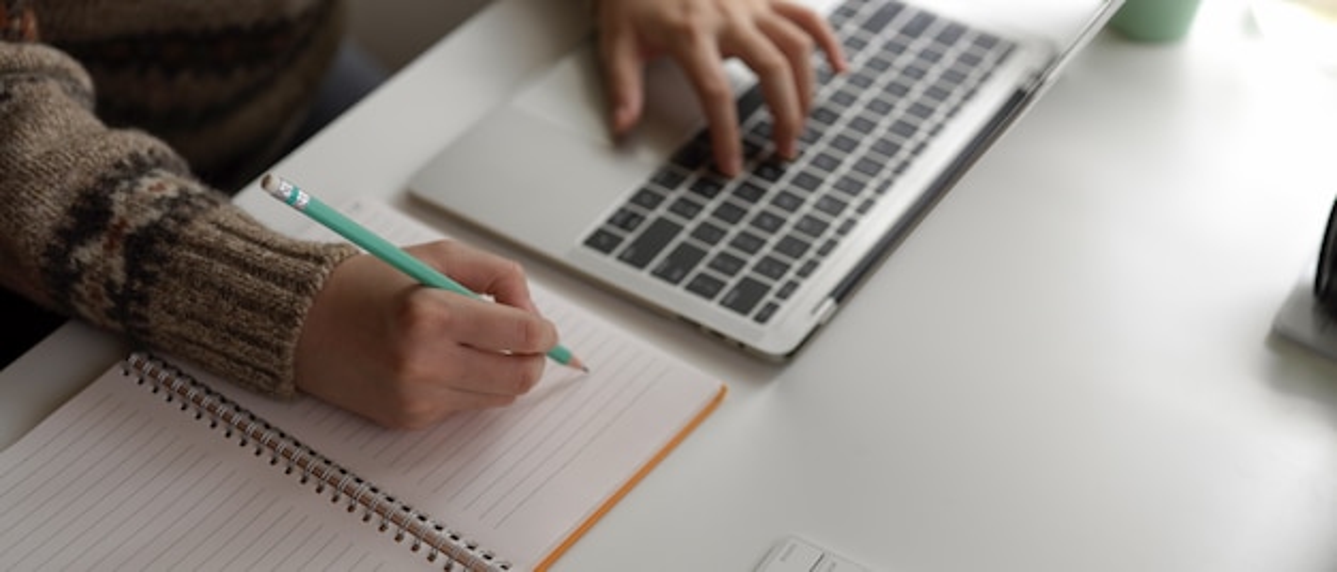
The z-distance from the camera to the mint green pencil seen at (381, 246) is 100cm.
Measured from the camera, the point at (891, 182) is 115cm away.
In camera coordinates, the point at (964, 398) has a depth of 105cm.
